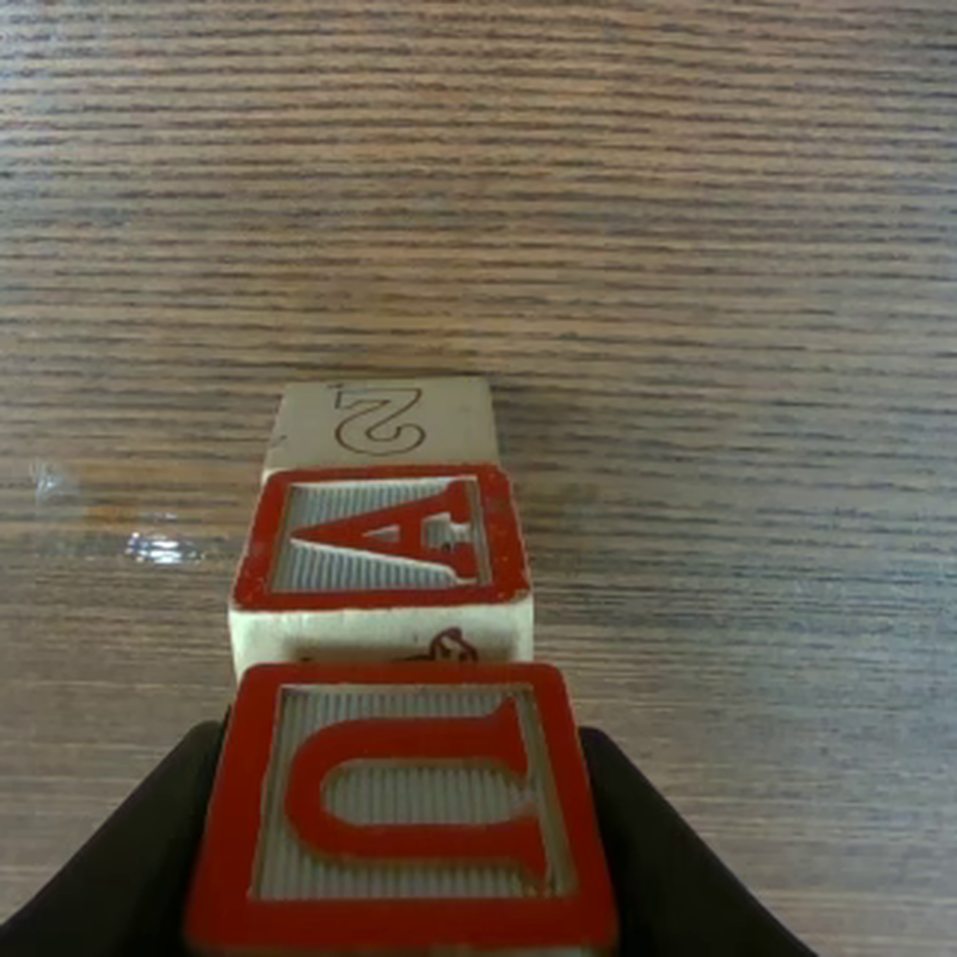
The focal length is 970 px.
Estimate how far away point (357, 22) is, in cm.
12.5
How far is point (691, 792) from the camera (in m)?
0.183
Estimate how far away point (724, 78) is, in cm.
12.8
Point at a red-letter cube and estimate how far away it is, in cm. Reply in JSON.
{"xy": [398, 825], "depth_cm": 7.5}
